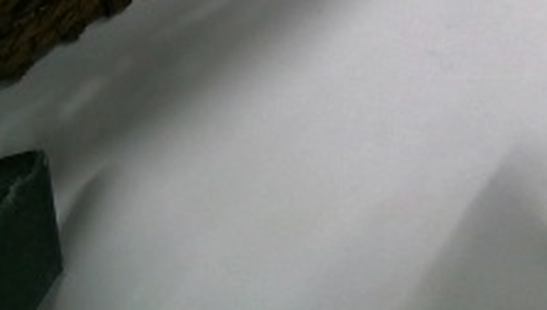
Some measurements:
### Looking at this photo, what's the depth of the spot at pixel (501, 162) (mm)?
~105 mm

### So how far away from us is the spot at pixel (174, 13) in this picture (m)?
~0.117 m

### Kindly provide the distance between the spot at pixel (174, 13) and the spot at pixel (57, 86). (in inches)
~1.2 in

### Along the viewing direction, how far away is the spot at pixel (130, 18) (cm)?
~11.6 cm

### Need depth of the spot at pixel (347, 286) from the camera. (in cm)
~9.4 cm

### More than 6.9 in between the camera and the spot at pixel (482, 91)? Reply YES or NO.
NO

